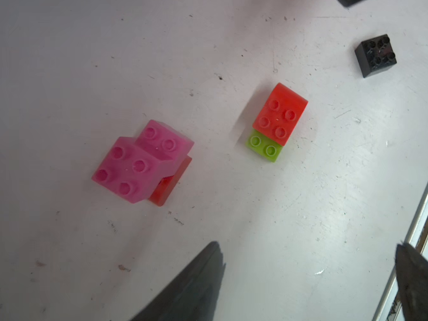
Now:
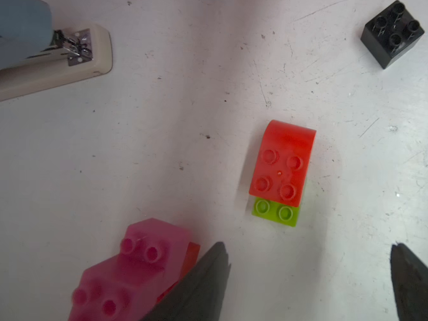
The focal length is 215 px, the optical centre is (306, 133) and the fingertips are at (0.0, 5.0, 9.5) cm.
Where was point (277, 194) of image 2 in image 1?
[272, 132]
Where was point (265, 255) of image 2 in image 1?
[242, 180]
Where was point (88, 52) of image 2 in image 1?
out of view
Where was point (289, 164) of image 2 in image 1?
[286, 115]
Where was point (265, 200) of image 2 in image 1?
[259, 136]
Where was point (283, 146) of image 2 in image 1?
[285, 102]
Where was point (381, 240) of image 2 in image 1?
[328, 192]
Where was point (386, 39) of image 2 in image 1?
[371, 57]
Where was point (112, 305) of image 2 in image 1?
[141, 165]
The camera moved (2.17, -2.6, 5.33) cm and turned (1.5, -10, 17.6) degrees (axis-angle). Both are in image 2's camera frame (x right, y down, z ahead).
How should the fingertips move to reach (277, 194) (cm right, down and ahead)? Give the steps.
Same point in image 1: (272, 132)
Lens distortion: small, but non-square pixels can throw off triangulation
Estimated depth: about 13.1 cm
Right of the camera: about -1.8 cm
Down from the camera: about 3.5 cm
From the fingertips = (right, down, depth) - fingertips = (-1.8, 3.5, 13.1) - (0.0, 5.0, 9.5) = (-1.8, -1.5, 3.6) cm
Would closing now pinch that exact spot? no
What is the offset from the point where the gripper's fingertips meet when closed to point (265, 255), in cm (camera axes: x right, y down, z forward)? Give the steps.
Same point in image 1: (242, 180)
Lens distortion: small
Corrected for the turn = (242, 180) rotated by (-1.5, 10, -17.6) degrees = (298, 196)
Shift in y = 196 - 255 = -59 px
Pixels from centre = 196 - 133 = 63 px
Depth = (focal length * move down - pixels from centre * move ahead) / shift = (215 * (-2.6) - 63 * 5.33) / (-59) = (-559 - 335.79) / (-59) = -894.79 / (-59) = 15.2 cm
Right of the camera: about -2.9 cm
Down from the camera: about 8.1 cm
From the fingertips = (right, down, depth) - fingertips = (-2.9, 8.1, 15.2) - (0.0, 5.0, 9.5) = (-2.9, 3.1, 5.7) cm
Would closing now pinch that exact spot? no
